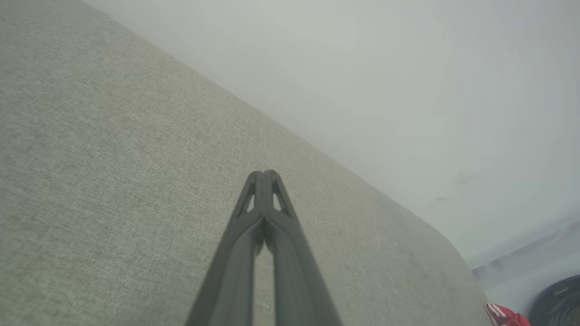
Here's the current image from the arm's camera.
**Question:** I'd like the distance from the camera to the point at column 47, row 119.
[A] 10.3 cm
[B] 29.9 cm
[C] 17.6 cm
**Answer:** [C]

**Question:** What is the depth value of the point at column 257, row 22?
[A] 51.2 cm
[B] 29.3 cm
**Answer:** [A]

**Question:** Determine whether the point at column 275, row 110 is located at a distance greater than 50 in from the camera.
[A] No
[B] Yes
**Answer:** [A]

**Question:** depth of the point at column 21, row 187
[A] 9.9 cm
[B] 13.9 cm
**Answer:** [B]

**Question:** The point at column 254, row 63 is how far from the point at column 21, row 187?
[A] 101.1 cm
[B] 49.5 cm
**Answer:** [B]

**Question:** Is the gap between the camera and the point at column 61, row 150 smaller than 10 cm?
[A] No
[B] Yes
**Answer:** [A]

